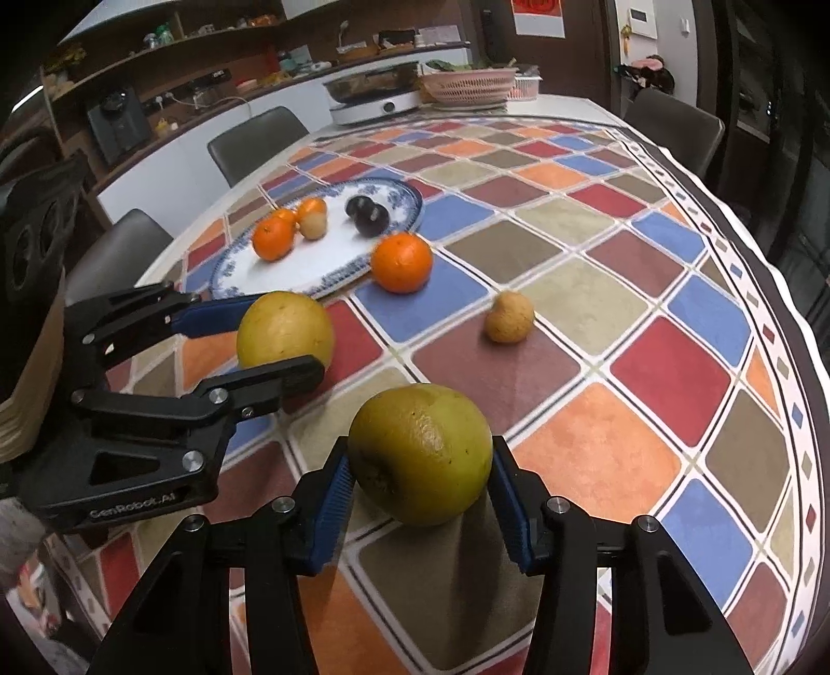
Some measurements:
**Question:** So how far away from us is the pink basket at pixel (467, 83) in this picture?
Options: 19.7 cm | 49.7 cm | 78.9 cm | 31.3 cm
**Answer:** 49.7 cm

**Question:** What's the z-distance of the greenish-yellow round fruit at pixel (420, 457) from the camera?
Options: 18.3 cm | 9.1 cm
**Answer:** 9.1 cm

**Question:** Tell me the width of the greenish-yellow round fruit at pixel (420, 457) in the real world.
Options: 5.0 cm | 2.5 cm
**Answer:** 5.0 cm

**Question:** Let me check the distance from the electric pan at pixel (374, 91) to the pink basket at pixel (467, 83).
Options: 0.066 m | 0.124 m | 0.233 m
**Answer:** 0.233 m

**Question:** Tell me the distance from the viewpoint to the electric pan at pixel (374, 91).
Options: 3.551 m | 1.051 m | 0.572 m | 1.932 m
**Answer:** 0.572 m

